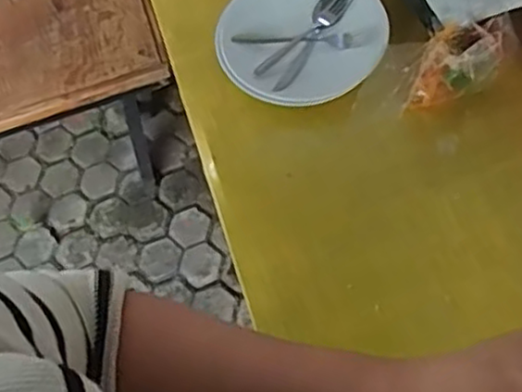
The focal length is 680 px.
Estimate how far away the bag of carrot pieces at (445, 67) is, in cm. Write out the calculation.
Endpoints: (356, 97), (517, 41)
Actual span ≈ 19.2 cm
Span in pixels = √((517 - 356)² + (97 - 41)²) = 170 px
Distance from the camera = focal length × actual span / span in pixels = 680 × 19.2 / 170 = 76.8 cm
